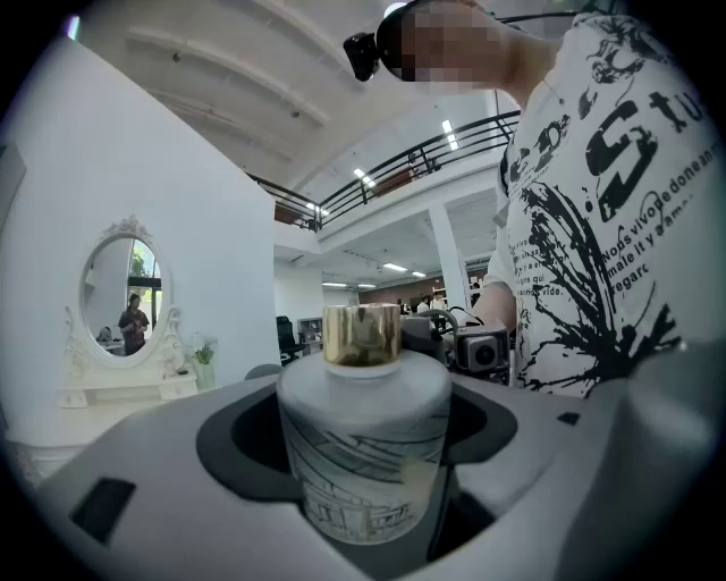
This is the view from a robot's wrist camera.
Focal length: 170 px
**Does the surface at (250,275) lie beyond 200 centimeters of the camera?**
Nope

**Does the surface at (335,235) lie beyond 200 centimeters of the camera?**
Yep

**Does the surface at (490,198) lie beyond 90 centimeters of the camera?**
Yep

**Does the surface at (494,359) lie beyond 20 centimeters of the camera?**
Nope

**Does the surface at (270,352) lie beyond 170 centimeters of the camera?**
Nope

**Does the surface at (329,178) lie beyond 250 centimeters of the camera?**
Yep

